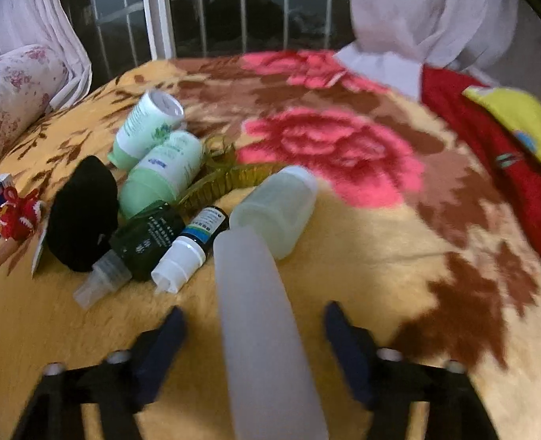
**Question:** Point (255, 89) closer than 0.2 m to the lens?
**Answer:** no

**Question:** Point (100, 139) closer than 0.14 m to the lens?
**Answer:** no

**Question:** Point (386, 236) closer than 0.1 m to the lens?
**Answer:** no

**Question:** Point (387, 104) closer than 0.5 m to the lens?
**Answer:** yes

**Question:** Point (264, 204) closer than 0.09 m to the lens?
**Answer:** no

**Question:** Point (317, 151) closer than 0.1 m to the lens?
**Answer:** no

